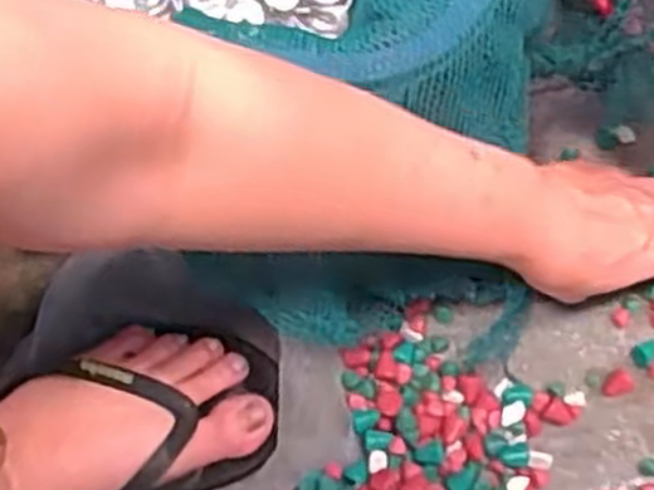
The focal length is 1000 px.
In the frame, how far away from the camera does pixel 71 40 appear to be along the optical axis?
30.6cm

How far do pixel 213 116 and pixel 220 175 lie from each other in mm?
23

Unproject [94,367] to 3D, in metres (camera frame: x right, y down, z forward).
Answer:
(-0.126, 0.067, 0.552)

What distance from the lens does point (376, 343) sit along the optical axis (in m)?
0.57

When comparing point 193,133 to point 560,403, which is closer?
point 193,133

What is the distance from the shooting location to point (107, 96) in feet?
1.02

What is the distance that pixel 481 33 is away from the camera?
47.9 centimetres

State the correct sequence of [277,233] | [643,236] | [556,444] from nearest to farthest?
[277,233] < [643,236] < [556,444]

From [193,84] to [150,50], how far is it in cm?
1.9

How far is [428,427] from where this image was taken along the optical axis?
558mm

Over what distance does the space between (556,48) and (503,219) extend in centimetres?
12.2

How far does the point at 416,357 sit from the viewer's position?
57.4 centimetres

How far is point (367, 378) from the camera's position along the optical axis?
1.862ft

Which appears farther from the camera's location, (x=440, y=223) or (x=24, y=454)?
(x=24, y=454)

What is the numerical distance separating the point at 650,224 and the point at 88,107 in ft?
1.02

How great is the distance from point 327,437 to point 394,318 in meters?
0.08

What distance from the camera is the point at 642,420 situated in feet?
1.83

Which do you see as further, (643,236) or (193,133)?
(643,236)

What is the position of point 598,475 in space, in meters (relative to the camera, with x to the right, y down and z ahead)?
(0.150, 0.128, 0.546)

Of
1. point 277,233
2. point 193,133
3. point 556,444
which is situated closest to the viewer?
point 193,133

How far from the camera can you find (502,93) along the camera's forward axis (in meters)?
0.50

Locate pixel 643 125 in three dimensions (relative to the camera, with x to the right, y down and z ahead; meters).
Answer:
(0.198, -0.075, 0.617)

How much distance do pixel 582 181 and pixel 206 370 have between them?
0.747 ft
